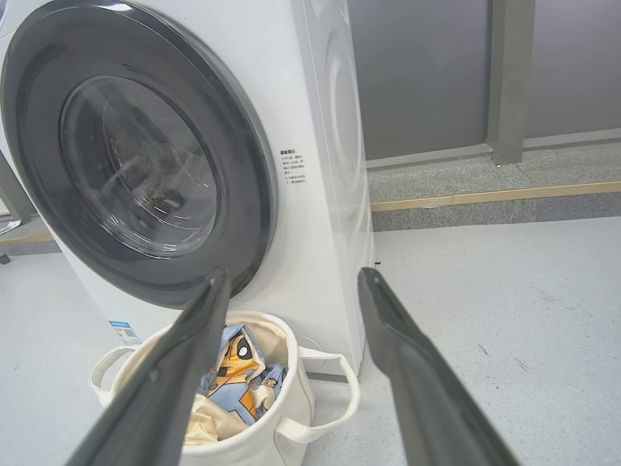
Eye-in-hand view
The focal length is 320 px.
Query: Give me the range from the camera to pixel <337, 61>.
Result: 53.6 centimetres.
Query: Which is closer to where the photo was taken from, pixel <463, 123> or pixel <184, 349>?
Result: Pixel <184, 349>.
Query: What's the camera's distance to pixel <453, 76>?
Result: 124.5 centimetres.
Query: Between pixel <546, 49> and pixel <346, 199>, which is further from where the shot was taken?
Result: Pixel <546, 49>.
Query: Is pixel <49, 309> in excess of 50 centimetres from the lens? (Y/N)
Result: Y.
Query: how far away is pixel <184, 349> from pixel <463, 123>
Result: 148.6 centimetres.
